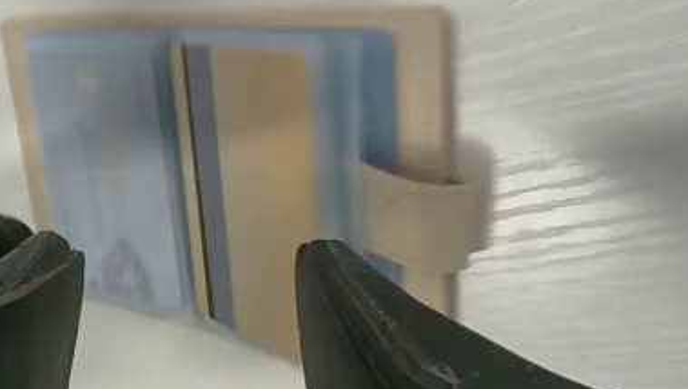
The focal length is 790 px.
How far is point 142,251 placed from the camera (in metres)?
0.252

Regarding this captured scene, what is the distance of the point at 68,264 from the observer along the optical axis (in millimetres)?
129

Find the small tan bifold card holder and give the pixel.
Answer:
(106, 148)

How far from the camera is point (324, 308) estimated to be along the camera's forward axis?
0.127 m

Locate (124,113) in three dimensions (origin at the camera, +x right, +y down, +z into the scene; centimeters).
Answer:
(-6.9, -2.5, 23.8)

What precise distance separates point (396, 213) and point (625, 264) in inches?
2.10

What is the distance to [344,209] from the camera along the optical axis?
0.214 metres

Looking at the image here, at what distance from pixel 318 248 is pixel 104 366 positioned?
0.602 feet

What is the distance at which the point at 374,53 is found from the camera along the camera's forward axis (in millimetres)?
198

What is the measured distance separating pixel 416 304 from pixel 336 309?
13mm

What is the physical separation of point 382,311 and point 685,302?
4.02 inches

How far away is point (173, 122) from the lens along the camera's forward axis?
229 mm

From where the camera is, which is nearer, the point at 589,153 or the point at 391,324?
the point at 391,324

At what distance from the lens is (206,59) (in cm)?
21.8

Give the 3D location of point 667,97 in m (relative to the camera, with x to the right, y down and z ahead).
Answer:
(0.064, -0.020, 0.171)

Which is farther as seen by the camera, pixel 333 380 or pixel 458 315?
pixel 458 315

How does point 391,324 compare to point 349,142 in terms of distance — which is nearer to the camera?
point 391,324

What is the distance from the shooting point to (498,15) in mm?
181
